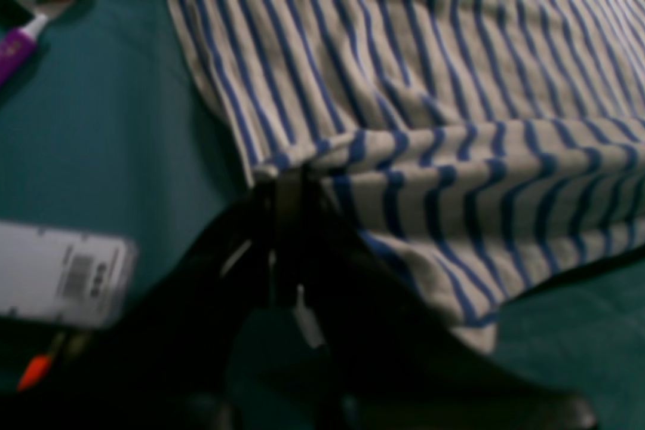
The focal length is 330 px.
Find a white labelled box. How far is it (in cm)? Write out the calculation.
Location: (15, 269)
Opposite edges: (13, 318), (26, 225)
Size in pixels = √((26 − 13)² + (318 − 225)²) = 94 px
True size ≈ 5.0 cm
Distance = focal length × true size ÷ size in pixels = 330 × 5.0 ÷ 94 = 17.6 cm
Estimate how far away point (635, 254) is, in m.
0.218
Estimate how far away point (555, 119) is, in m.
0.216
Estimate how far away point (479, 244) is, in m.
0.198
